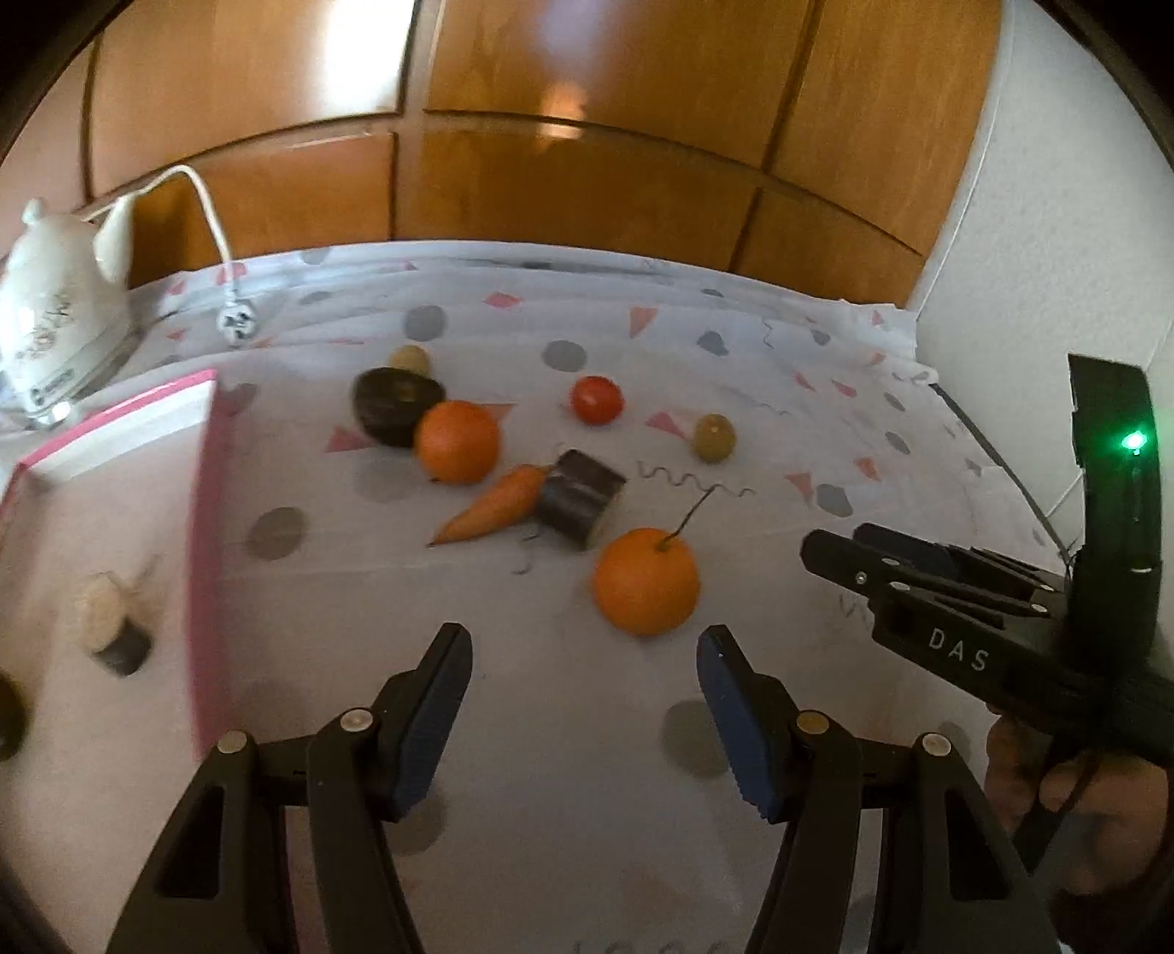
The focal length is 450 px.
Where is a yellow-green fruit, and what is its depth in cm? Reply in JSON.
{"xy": [715, 437], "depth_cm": 25.0}
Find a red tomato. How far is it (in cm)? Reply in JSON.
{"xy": [596, 401], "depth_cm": 24.8}
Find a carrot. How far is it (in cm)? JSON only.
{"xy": [491, 506], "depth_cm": 18.6}
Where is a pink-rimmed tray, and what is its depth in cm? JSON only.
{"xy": [208, 514], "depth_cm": 14.1}
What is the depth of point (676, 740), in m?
0.142
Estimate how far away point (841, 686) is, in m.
0.168
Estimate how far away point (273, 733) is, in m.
0.110
